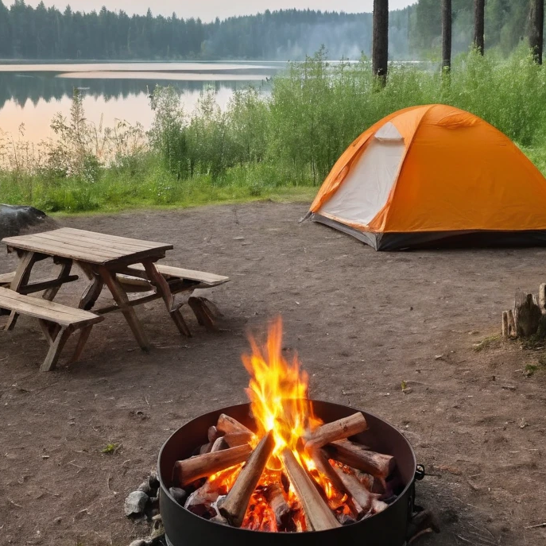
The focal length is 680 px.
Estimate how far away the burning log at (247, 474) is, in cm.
228.9
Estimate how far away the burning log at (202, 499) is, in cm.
237.3
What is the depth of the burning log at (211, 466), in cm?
247.9
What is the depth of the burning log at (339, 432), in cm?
258.4
